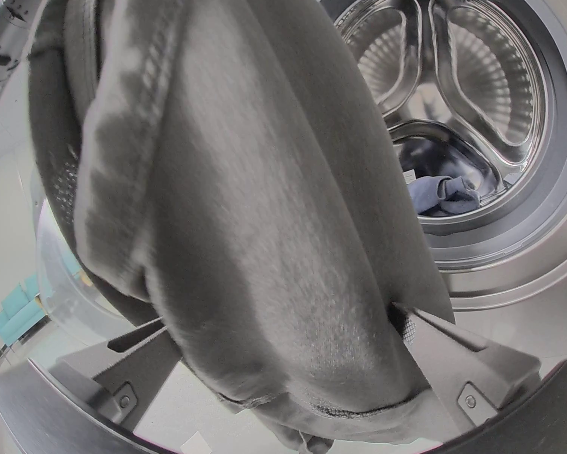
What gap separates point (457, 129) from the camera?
0.274 metres

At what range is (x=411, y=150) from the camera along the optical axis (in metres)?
0.402

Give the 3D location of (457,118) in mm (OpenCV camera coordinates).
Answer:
(343, -206, 262)

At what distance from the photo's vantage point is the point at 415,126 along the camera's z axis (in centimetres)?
33.4

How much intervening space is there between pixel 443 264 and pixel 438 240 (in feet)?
0.113

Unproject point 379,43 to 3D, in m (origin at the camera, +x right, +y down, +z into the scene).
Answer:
(0.205, -0.390, 0.281)

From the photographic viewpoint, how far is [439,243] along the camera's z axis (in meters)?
0.188

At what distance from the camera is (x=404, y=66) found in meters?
0.271

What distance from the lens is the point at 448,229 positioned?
0.203 metres

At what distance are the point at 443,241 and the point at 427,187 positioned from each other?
3.85 inches

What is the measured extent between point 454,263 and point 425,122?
31.9 centimetres

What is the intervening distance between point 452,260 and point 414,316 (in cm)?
15.3

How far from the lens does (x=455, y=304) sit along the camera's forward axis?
182mm

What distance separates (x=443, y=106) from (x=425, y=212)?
240 mm

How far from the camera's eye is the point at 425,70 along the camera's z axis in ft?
0.811

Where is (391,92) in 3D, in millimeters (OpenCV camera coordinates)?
(231, -284, 321)

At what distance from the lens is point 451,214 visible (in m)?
0.219

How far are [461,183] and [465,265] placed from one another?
0.421ft
